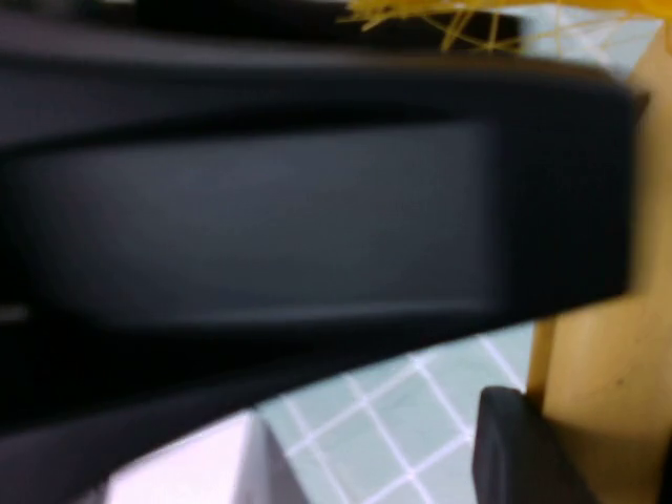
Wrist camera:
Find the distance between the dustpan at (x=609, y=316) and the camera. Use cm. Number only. 9.0
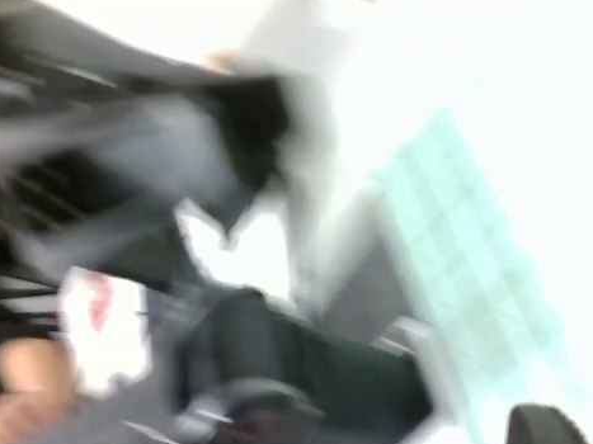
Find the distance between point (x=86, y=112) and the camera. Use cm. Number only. 20.6
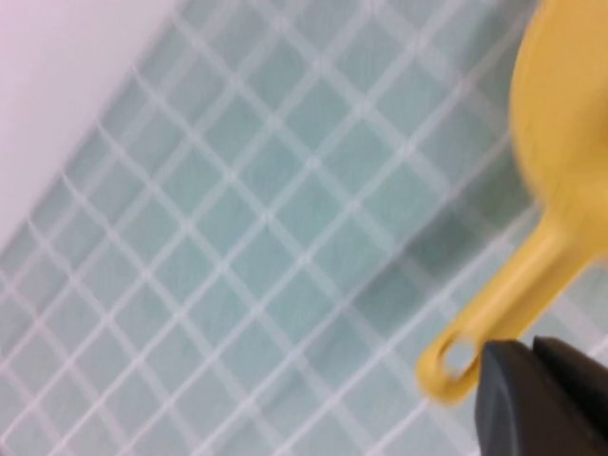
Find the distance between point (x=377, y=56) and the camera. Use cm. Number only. 40.9
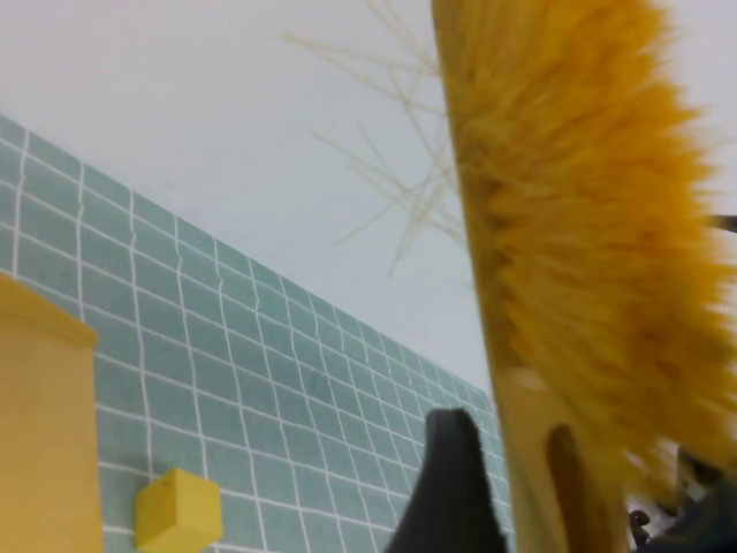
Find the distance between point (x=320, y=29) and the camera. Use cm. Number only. 57.9
